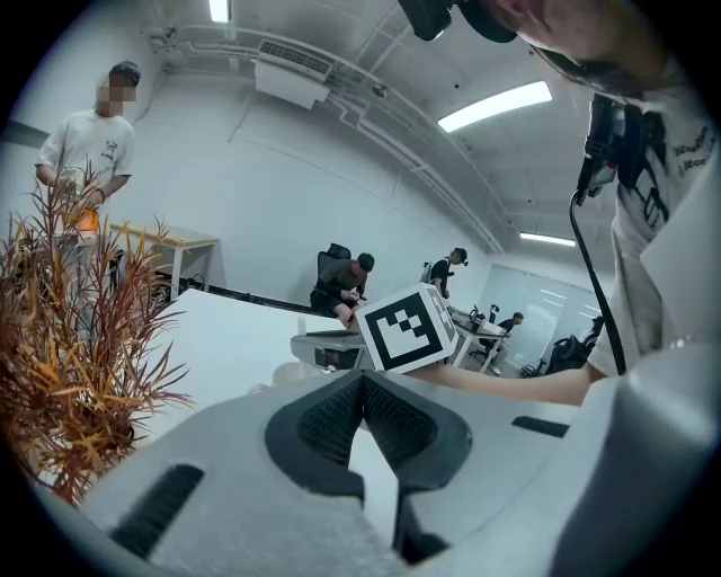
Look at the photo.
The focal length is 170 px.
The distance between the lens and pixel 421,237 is 330 centimeters.
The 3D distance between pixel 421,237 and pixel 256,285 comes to 314 centimeters.
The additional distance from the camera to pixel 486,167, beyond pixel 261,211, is 58 centimeters.
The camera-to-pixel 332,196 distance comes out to 241 centimeters.
